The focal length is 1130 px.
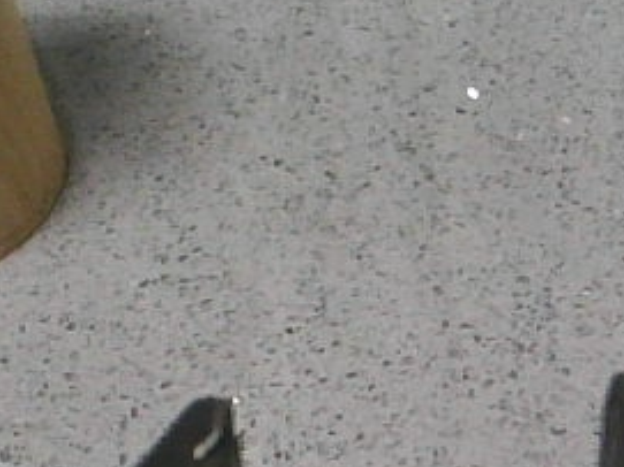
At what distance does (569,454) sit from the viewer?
285 mm

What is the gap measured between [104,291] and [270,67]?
0.325 feet

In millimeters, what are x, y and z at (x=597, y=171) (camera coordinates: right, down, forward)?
(88, -19, 342)

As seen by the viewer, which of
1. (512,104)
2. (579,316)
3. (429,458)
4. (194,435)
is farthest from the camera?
(512,104)

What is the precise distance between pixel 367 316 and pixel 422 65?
0.102 meters

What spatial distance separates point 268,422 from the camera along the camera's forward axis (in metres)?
0.297

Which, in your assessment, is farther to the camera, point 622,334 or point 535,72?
point 535,72

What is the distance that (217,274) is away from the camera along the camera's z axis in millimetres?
328

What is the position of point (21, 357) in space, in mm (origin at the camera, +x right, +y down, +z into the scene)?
(-77, 33, 315)

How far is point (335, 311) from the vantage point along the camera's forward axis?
1.040ft

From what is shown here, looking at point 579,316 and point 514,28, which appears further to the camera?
point 514,28

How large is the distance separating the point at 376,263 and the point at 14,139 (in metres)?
0.105

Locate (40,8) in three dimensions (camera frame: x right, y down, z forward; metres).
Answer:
(-0.095, -0.080, 0.406)

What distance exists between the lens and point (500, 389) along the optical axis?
0.977 feet

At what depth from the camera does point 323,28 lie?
0.391 metres

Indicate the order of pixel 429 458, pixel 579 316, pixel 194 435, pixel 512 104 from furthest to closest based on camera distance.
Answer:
1. pixel 512 104
2. pixel 579 316
3. pixel 429 458
4. pixel 194 435

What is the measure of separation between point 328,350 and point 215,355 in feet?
0.099

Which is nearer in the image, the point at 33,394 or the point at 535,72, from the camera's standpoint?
the point at 33,394

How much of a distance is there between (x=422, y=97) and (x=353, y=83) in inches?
0.93

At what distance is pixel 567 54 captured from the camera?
1.231ft

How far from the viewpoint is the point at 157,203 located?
34.6cm

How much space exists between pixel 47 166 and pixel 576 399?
162mm

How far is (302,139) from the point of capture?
35.8cm
